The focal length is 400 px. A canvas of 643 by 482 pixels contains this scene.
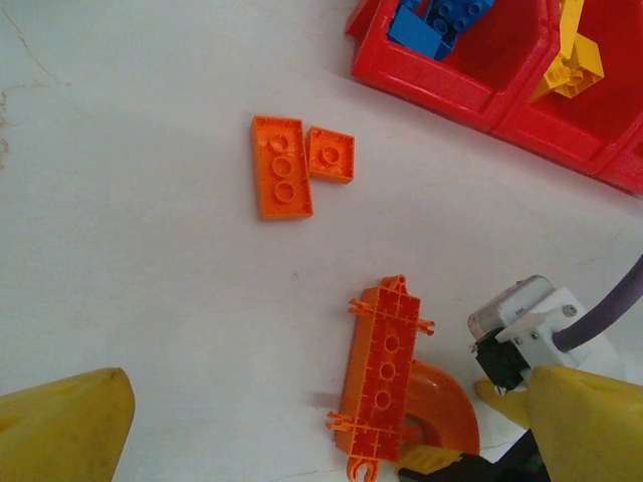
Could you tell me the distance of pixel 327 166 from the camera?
10.25 inches

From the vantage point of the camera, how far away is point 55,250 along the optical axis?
0.648 feet

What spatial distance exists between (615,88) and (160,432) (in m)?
0.424

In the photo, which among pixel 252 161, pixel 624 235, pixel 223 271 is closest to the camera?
pixel 223 271

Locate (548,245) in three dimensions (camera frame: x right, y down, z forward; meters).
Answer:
(0.196, 0.004, 0.339)

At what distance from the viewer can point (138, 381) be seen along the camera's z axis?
0.656 ft

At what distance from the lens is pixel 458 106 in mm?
286

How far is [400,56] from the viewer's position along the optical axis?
259 mm

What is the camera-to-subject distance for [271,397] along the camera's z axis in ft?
0.736

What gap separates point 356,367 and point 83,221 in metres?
0.170

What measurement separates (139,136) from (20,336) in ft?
0.390

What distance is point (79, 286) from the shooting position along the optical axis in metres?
0.198

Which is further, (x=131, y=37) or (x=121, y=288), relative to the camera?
(x=131, y=37)

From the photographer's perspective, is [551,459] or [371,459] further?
[371,459]

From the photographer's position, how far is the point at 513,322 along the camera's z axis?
16.9 cm

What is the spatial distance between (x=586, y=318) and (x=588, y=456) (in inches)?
4.06

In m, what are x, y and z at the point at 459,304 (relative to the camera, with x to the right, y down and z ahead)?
(0.101, 0.047, 0.290)

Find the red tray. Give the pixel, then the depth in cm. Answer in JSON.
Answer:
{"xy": [442, 85], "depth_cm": 27.6}
